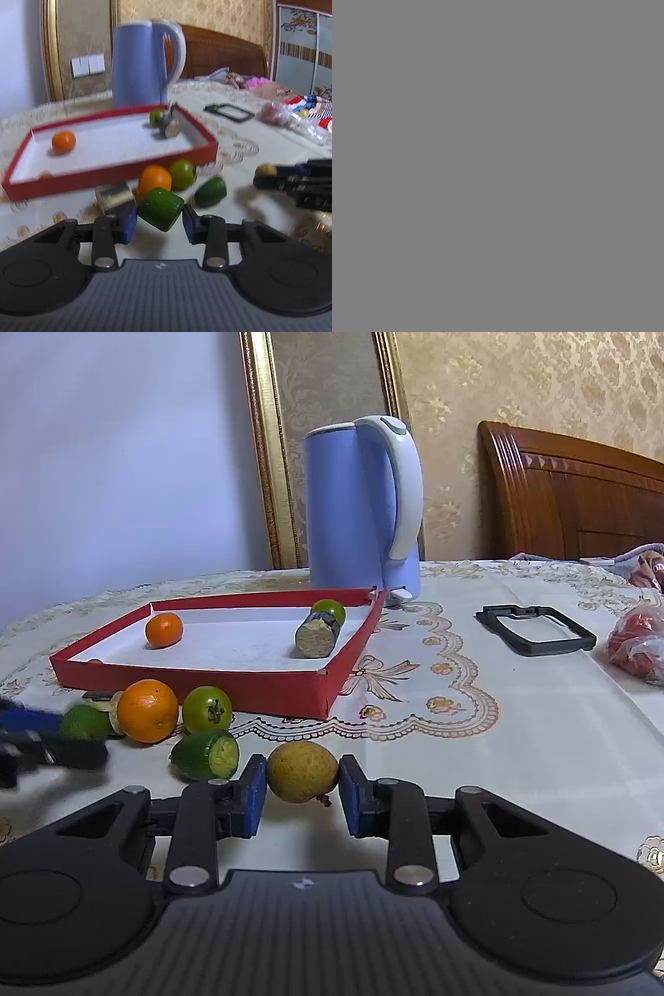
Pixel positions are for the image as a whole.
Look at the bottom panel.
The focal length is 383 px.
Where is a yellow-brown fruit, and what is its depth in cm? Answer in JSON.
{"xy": [303, 771], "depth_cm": 12.8}
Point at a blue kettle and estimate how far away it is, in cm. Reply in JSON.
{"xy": [360, 511], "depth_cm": 41.3}
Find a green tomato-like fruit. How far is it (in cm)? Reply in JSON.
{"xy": [206, 708], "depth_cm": 23.5}
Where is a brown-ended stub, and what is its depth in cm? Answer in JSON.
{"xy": [318, 639], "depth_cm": 32.5}
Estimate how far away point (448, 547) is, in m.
1.025
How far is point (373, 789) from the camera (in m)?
0.102
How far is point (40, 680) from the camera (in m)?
0.393
